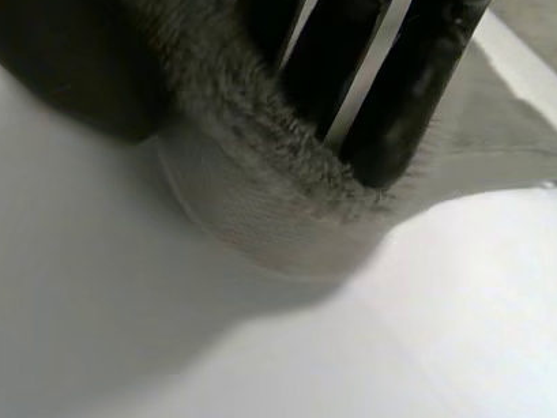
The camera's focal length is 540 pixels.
Prompt: Depth of the surface at column 452, row 285 from the viewer? Reply in plain English.
Response: Estimated at 0.194 m.

Prompt: 0.09 m: is the surface at column 278, row 339 farther than that from the camera?
Response: Yes

Prompt: Out of the surface at column 499, row 4 and the surface at column 392, row 282, which is closer in? Reply in plain English.
Response: The surface at column 392, row 282 is in front.

Prompt: Check whether the surface at column 405, row 364 lies at a greater depth than the surface at column 151, row 336.
Response: Yes

Prompt: Check whether the distance from the camera to the surface at column 64, row 334 exceeds 0.2 m.
Response: No

Prompt: Report the point-to-point distance between the surface at column 64, row 334 and the surface at column 151, row 336. Reply in plain English.
Response: Straight line: 0.019 m.

